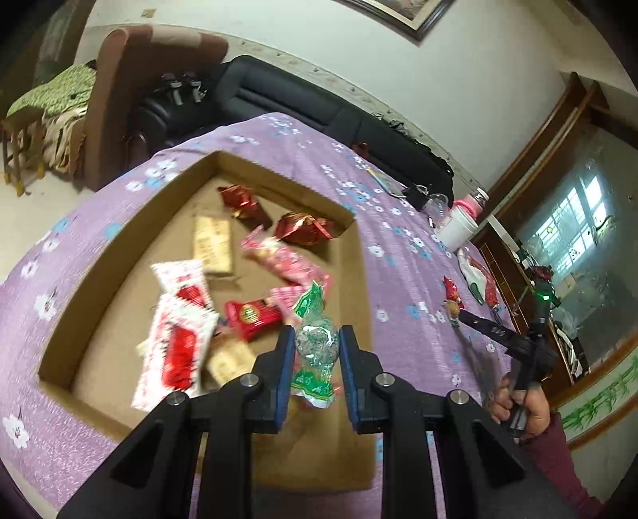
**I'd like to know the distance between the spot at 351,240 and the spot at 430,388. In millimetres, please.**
209 millimeters

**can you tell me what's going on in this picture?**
a black gripper is reaching over a shallow cardboard box of wrapped candies on a table, while someone on the right holds another black device.

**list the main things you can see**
cardboard box, wrapped candies, tablecloth, black gripper, sofa, stool, hand, picture frame

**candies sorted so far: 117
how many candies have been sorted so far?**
117 candies

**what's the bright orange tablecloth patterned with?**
it's purple, with small flowers

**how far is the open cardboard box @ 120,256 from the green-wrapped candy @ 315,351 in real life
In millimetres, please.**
151 millimeters

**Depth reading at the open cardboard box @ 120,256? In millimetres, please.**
135 millimeters

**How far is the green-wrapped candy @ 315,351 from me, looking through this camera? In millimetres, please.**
107 millimeters

